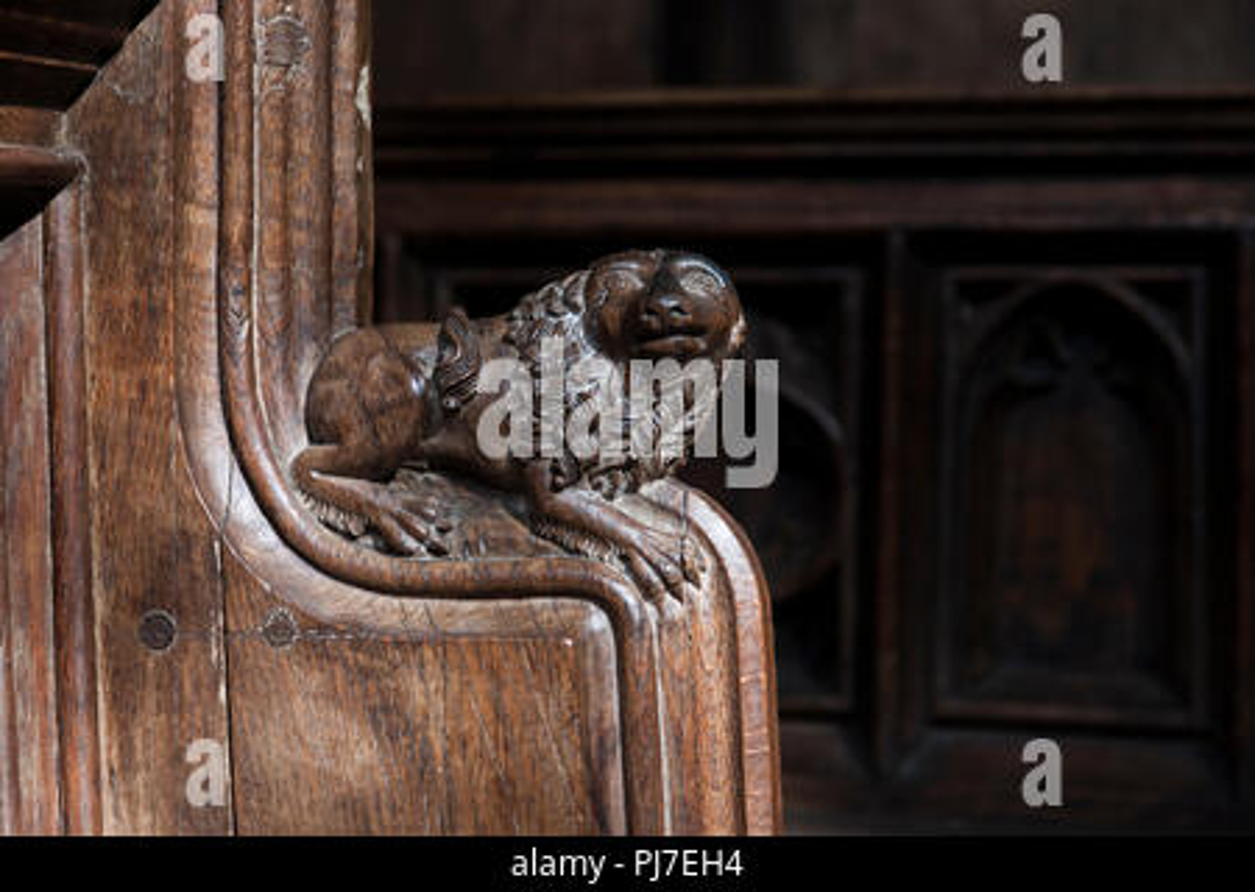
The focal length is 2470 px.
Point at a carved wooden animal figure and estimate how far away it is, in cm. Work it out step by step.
Position in the image: (444, 408)
Edge pixels: (294, 469), (740, 341)
Size in the image = √((740 - 294)² + (469 - 341)²) = 464 px
True size ≈ 16.0 cm
Distance = focal length × true size / size in the image = 2470 × 16.0 / 464 = 85.2 cm
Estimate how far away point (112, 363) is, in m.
0.845
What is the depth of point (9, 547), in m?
0.845
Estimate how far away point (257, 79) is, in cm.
84.9
